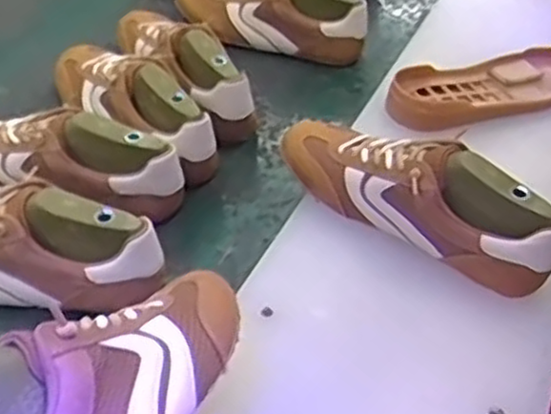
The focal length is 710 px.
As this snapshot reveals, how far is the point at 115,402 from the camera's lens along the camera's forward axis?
0.34 m

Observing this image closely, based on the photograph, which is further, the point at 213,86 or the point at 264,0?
the point at 264,0

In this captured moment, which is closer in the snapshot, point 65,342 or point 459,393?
point 65,342

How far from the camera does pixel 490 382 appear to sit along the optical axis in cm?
51.3

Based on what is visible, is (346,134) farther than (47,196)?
Yes

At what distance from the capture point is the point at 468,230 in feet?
1.82

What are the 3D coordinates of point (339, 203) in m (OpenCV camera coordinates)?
(0.057, -0.003, 0.624)

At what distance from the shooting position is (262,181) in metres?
0.76

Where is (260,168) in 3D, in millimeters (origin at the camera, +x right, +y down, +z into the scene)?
(-16, -42, 778)

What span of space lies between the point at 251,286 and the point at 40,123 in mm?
278

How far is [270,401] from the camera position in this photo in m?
0.49

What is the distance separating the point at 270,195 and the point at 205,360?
1.181 feet

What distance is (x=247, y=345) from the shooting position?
52.8 centimetres

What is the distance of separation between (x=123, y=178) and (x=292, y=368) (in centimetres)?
25.7

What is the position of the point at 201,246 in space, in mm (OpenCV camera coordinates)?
(-70, 38, 681)

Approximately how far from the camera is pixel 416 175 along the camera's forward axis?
561mm

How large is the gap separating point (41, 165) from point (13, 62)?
0.28 meters

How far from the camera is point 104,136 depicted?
2.154ft

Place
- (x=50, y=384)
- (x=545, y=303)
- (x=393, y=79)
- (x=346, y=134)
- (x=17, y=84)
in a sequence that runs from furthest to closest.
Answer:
(x=17, y=84) → (x=393, y=79) → (x=346, y=134) → (x=545, y=303) → (x=50, y=384)

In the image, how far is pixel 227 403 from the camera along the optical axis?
0.49 meters

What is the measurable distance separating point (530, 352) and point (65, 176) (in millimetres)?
436

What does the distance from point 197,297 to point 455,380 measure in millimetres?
209

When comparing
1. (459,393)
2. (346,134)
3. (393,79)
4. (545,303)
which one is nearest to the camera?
(459,393)
